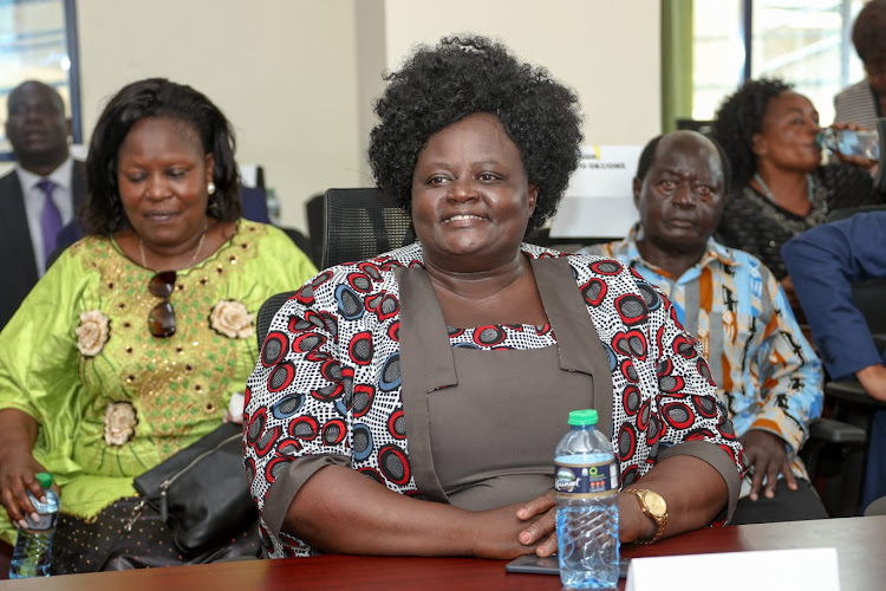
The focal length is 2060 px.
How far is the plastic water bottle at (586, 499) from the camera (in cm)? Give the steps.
Opposite edges: (585, 409), (591, 590)
Real size ~ 23.4 cm
Size in pixels = sqrt((591 - 585)**2 + (590 - 409)**2) = 181 px
Depth = focal length * real size / size in pixels = 2060 * 23.4 / 181 = 266.3 cm
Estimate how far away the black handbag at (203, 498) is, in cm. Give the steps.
Opposite edges: (135, 490), (242, 425)
Real size ~ 25.3 cm
Size in pixels = sqrt((242 - 135)**2 + (490 - 425)**2) = 125 px
Depth = focal length * real size / size in pixels = 2060 * 25.3 / 125 = 416.9 cm
